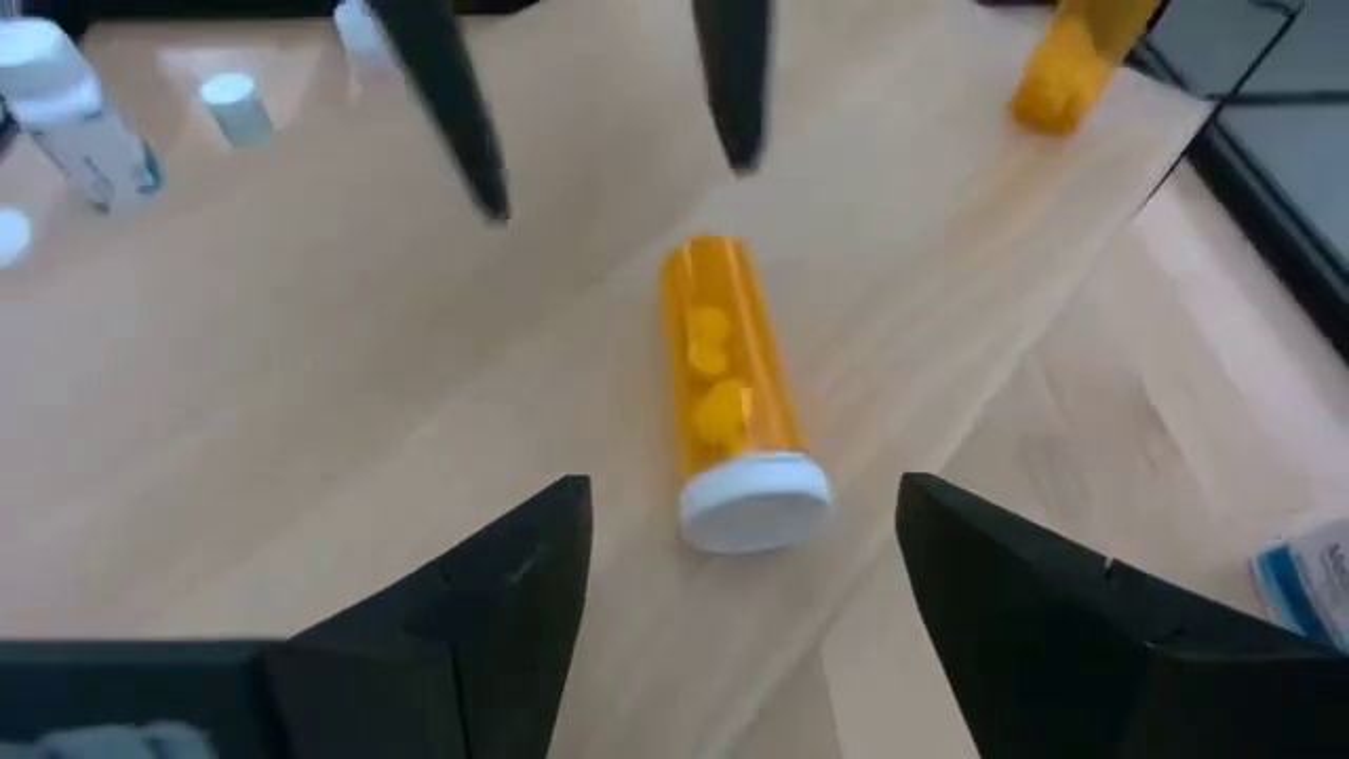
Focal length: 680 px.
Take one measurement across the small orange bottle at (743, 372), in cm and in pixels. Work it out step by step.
True size ≈ 6.6 cm
Edge pixels: (732, 238), (759, 549)
Size in the image = √((759 - 732)² + (549 - 238)²) = 312 px
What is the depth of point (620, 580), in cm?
12.6
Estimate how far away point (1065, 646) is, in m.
0.066
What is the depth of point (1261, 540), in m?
0.290
